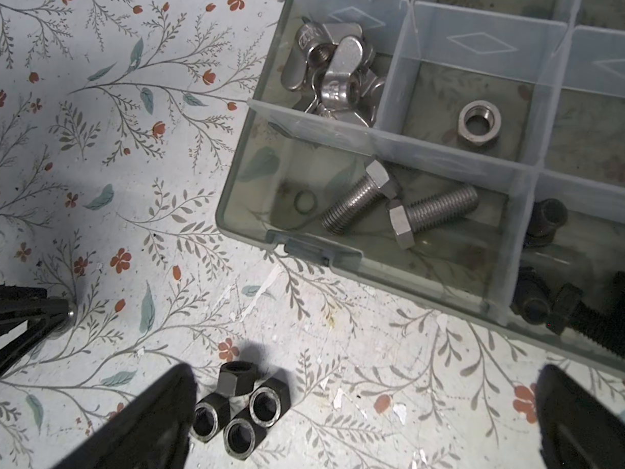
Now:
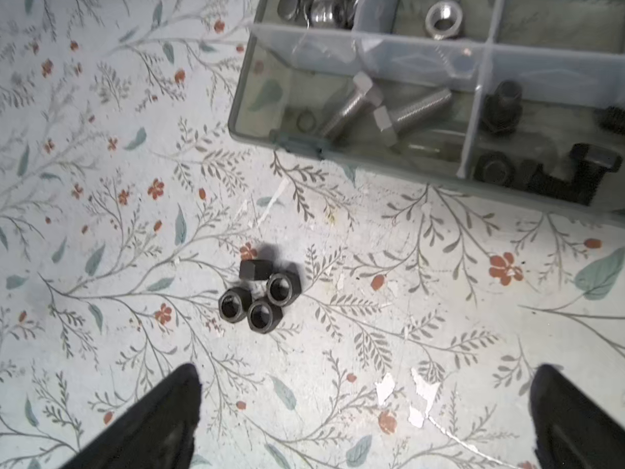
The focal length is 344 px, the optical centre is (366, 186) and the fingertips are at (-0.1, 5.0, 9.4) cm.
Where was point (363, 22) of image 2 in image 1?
[385, 116]
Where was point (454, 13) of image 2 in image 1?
[492, 117]
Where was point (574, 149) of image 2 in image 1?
[617, 278]
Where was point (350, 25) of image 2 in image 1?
[366, 107]
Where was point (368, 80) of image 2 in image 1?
[383, 173]
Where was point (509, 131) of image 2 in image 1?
[542, 246]
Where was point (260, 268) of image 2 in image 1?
[243, 380]
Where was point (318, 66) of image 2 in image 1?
[323, 140]
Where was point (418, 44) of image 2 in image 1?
[450, 152]
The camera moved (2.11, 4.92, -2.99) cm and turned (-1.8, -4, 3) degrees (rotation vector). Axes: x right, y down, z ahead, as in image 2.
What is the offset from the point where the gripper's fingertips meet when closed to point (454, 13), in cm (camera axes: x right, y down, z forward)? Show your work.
In image 1: (492, 117)
Lens distortion: small, but non-square pixels can throw off triangulation
Depth ≈ 22.3 cm
Right of the camera ≈ 5.7 cm
Down from the camera ≈ -10.6 cm
From the fingertips = (right, down, depth) − fingertips = (5.7, -10.6, 22.3) − (-0.1, 5.0, 9.4) = (5.8, -15.6, 12.9) cm
Is that point where the fingertips would close? no
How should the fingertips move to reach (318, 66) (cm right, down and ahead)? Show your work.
In image 1: (323, 140)
Lens distortion: small, but non-square pixels can throw off triangulation
Depth ≈ 24.8 cm
Right of the camera ≈ -3.5 cm
Down from the camera ≈ -8.1 cm
From the fingertips = (right, down, depth) − fingertips = (-3.5, -8.1, 24.8) − (-0.1, 5.0, 9.4) = (-3.4, -13.1, 15.4) cm
Is that point where the fingertips would close? no
